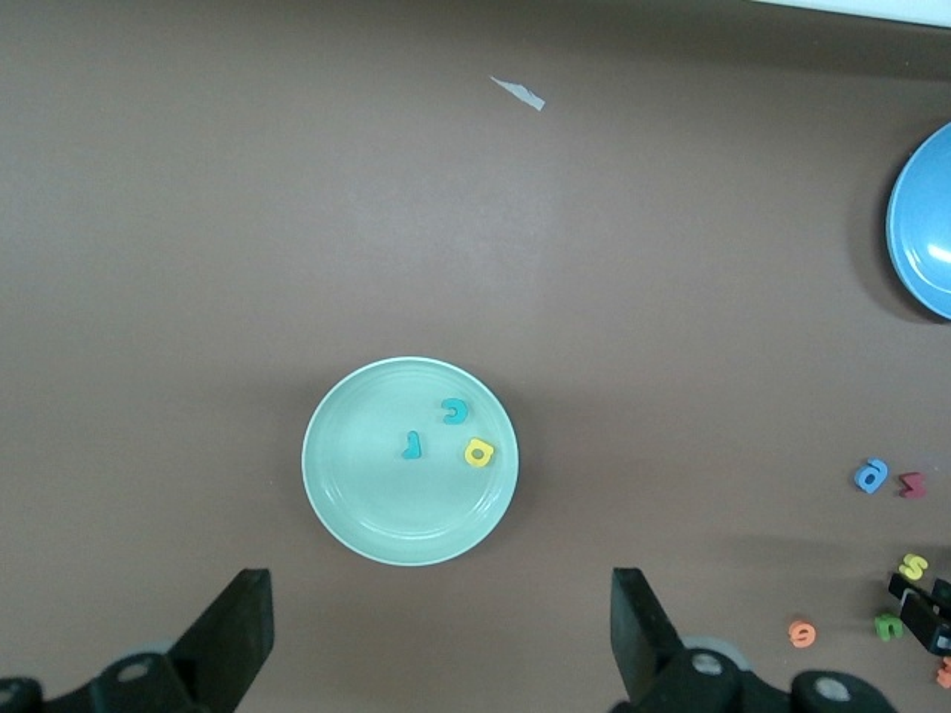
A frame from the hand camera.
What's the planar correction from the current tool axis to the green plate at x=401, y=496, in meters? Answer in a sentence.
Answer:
The in-plane displacement from the gripper axis to the green plate at x=401, y=496 amounts to 0.065 meters left and 0.099 meters down.
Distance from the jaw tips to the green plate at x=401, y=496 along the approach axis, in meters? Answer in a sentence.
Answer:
The remaining forward travel before the fingers are even with the green plate at x=401, y=496 is 0.377 meters.
